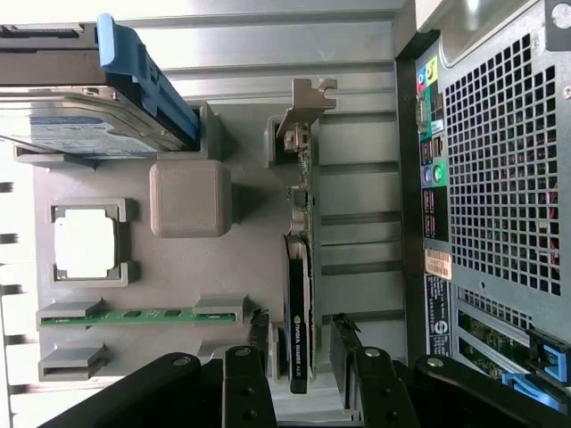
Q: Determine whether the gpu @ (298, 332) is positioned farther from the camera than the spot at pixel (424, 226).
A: no
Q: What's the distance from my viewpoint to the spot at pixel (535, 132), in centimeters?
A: approximately 14.7 centimeters
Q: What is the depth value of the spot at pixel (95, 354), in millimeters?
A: approximately 257 millimeters
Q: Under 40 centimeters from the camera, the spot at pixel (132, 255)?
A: yes
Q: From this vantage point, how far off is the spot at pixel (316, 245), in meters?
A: approximately 0.270 meters
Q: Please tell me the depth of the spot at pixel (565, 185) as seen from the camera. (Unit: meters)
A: approximately 0.133 meters
